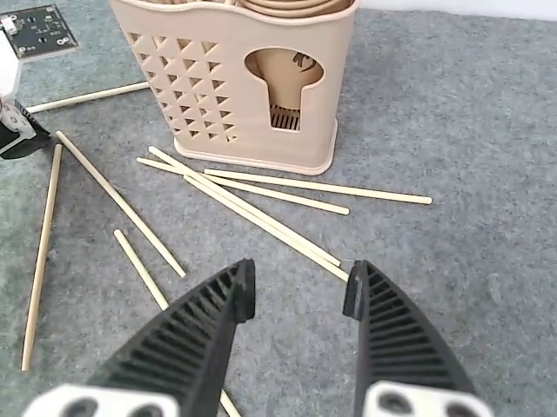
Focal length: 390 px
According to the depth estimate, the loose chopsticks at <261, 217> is 32 cm from the camera.
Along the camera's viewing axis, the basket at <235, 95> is 27 cm out.
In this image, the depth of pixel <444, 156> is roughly 35 cm.
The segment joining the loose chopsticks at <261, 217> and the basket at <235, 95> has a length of 10 cm.
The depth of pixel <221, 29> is 22 cm.
